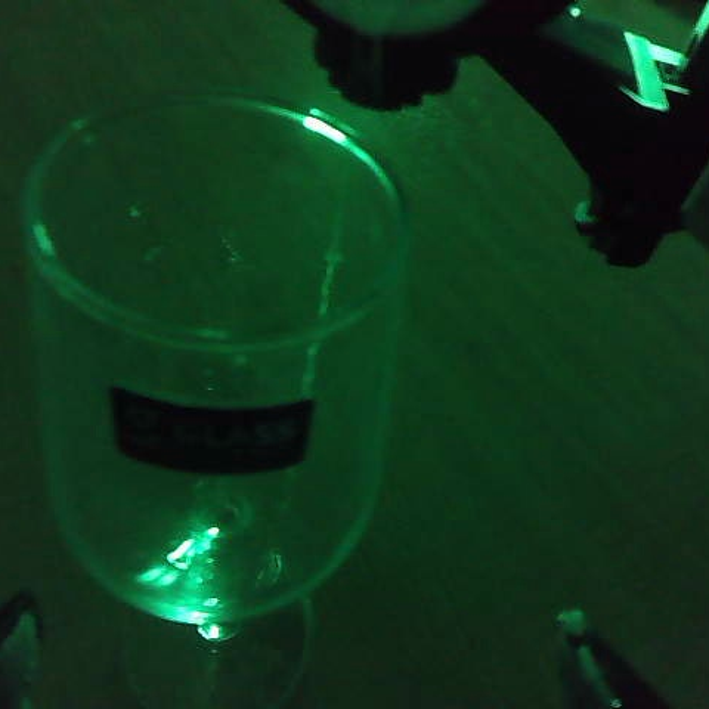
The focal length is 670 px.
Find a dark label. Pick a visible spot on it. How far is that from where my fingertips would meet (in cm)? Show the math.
Where the fingertips would meet: at (296, 625), depth ≈ 9.5 cm
Dark label: at (197, 439), depth ≈ 9.5 cm
Forward = object depth - fingertip depth = 9.5 - 9.5 = 0.0 cm
Right of the fingertips ≈ -1.4 cm
Down from the fingertips ≈ -2.6 cm
Distance = √(forward² + right² + down²) = √(0.0² + (-1.4)² + (-2.6)²) = 3.0 cm
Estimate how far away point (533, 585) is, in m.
0.305
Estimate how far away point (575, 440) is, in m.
0.356
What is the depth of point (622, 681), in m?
0.084
